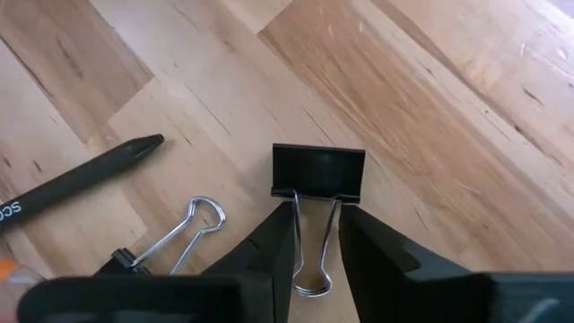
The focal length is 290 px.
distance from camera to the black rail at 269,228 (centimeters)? I don't see the black rail anywhere in the frame.
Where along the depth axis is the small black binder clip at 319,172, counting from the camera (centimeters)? 10.5 cm
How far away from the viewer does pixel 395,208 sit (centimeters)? 10.9 cm
